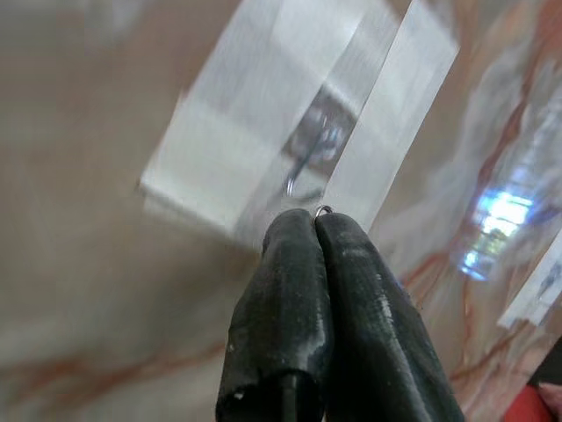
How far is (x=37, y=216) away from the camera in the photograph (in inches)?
3.39

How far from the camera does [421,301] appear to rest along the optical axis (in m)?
0.205

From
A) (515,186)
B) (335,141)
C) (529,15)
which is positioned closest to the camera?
(335,141)

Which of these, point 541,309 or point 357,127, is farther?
point 541,309

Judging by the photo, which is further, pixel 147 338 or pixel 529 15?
pixel 529 15

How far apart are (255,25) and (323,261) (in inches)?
2.63

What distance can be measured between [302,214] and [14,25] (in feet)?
0.261

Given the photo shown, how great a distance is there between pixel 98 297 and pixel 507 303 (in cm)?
30.9

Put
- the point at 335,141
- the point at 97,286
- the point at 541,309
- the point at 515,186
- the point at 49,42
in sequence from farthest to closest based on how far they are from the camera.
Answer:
1. the point at 541,309
2. the point at 515,186
3. the point at 335,141
4. the point at 97,286
5. the point at 49,42

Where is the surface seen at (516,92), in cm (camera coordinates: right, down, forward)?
(12.2, -5.7, 17.9)

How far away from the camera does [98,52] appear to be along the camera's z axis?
0.080 m

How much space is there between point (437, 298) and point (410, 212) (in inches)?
3.09

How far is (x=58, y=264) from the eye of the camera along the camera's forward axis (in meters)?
0.093

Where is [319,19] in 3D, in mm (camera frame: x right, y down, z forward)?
(12, -55, 105)

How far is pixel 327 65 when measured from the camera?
0.113 m

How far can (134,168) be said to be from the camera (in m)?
0.094

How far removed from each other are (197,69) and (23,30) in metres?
0.037

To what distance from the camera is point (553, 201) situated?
0.257m

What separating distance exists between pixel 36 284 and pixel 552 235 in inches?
13.64

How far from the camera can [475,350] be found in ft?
0.933

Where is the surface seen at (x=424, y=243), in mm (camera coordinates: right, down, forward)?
(77, 21, 185)

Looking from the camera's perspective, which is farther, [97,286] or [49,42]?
[97,286]

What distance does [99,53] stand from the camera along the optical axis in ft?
0.263
